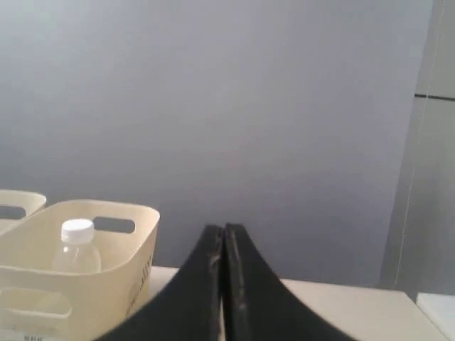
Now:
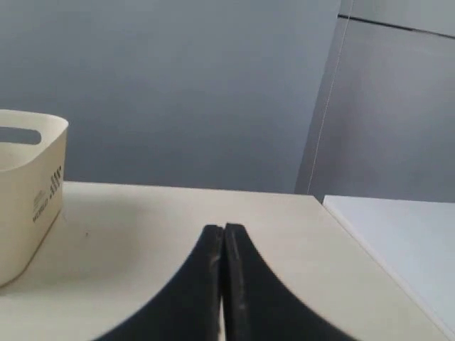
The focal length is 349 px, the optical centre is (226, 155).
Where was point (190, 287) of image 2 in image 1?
on the gripper
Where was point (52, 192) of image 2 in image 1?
[142, 282]
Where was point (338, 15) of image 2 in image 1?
[415, 95]
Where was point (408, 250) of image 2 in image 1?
out of view
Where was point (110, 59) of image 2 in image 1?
[194, 150]
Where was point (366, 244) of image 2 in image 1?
out of view
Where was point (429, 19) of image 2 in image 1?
out of view
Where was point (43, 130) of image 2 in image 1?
[137, 220]
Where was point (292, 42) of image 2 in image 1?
[367, 127]
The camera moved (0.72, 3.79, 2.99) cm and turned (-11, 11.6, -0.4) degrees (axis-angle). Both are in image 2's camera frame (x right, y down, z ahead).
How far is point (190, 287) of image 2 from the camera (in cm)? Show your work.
In image 1: it moves with the camera, so can't triangulate
Depth ≈ 7.8 cm
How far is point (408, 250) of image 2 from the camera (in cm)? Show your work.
In image 1: out of view, so can't triangulate
Depth ≈ 56.5 cm
